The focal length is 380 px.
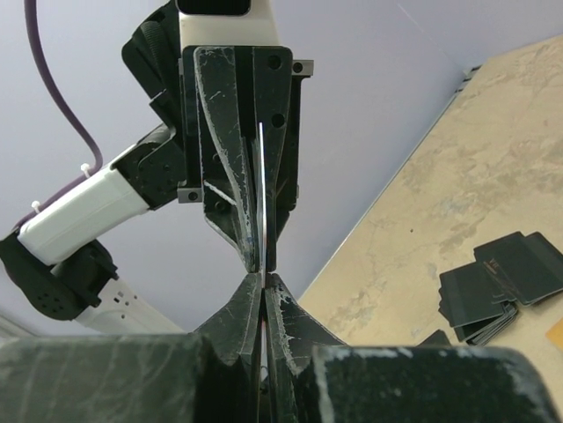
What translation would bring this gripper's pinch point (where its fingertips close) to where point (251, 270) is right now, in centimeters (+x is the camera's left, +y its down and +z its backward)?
(0.7, -0.1, -2.8)

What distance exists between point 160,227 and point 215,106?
0.64 m

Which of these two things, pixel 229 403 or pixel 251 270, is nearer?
pixel 229 403

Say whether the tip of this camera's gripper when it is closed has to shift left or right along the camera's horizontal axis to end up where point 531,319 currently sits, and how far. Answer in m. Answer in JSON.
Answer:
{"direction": "right", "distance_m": 0.247}

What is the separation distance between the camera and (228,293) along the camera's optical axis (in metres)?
0.85

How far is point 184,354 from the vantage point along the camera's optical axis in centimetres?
3.2

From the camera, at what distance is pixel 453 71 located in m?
0.89

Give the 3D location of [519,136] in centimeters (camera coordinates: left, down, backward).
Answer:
(-34.3, -10.8, -55.9)

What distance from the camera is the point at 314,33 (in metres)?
0.81

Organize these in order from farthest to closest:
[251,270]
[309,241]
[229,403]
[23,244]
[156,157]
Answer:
[309,241] > [23,244] > [156,157] > [251,270] > [229,403]

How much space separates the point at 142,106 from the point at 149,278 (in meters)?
0.36

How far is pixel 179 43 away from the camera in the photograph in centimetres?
27.3

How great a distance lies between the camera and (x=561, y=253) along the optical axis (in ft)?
1.28

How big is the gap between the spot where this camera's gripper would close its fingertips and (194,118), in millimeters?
122

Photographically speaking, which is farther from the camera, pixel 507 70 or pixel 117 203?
pixel 507 70

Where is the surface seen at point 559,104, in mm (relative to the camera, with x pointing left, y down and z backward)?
(-381, -147, -534)

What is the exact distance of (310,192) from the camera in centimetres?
85.8

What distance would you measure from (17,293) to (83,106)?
0.40m

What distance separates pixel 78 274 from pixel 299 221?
0.51 metres

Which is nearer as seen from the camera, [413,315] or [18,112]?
[413,315]

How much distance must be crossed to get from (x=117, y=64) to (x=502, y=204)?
2.297ft

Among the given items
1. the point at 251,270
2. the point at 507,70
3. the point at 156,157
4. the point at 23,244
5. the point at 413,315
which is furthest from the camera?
the point at 507,70

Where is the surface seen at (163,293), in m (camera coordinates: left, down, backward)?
(0.258, 0.177, -0.820)

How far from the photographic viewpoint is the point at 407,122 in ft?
2.89

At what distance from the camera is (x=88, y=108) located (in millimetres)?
728

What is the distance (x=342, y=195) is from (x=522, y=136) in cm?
38.8

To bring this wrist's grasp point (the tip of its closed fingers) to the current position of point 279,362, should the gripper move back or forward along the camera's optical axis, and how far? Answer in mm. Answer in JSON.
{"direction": "back", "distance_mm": 108}
